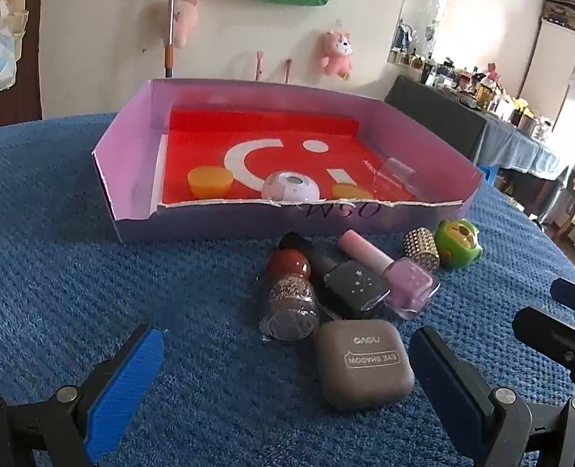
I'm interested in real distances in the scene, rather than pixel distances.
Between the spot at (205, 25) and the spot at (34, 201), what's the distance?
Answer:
about 125.9 cm
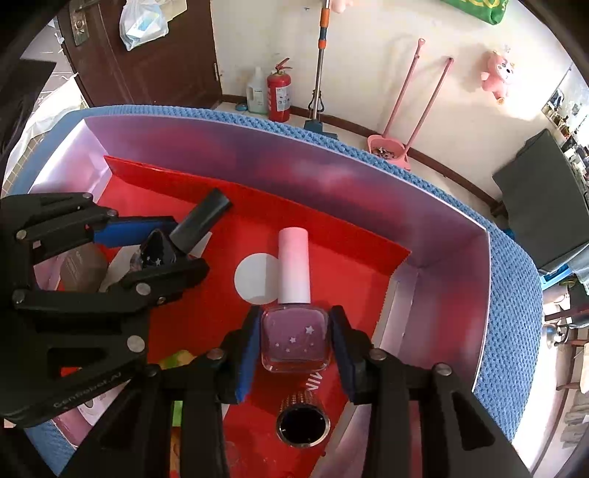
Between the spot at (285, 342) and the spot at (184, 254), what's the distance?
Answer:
about 7.6 cm
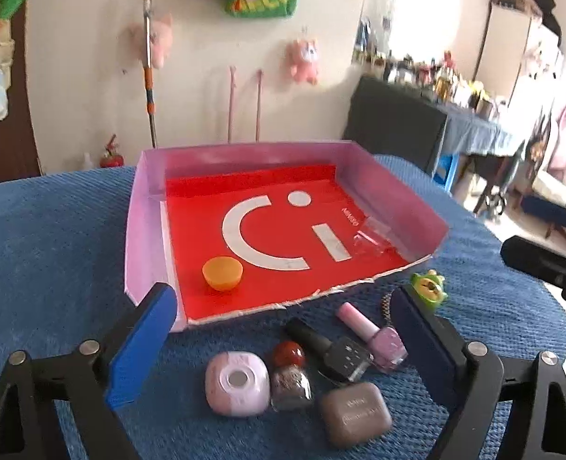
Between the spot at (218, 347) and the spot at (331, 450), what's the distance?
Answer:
about 12.4 cm
